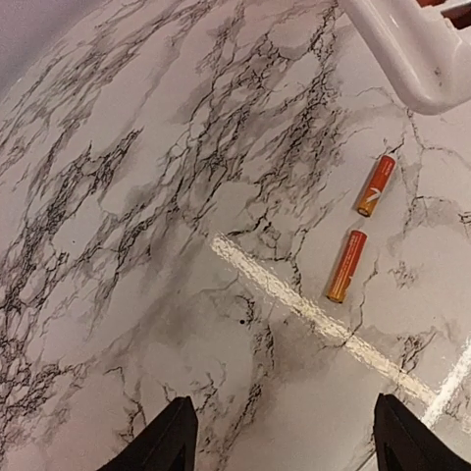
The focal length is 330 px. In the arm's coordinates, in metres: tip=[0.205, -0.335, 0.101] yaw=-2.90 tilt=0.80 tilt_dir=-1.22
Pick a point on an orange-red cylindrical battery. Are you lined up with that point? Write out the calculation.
Orange-red cylindrical battery: pixel (349, 259)
Where the gripper would land if it went straight down: (304, 392)
Error right in the image: about 0.030 m
Error up in the image: about 0.074 m
Image right, in the arm's axes = (cos(yaw), sin(yaw)) = (cos(-2.90), sin(-2.90)) = (-0.971, -0.239)
Image up, in the arm's axes = (-sin(yaw), cos(yaw)) = (0.239, -0.971)
Move = error right * image right + error up * image up = 0.030 * (-0.971, -0.239) + 0.074 * (0.239, -0.971) = (-0.011, -0.079) m
Goal = tip + move = (0.205, -0.335) + (-0.011, -0.079) = (0.194, -0.414) m
Length of the move = sqrt((-0.011)^2 + (-0.079)^2) = 0.080 m
Lined up (within 0.02 m)? 0.080 >= 0.02, so no
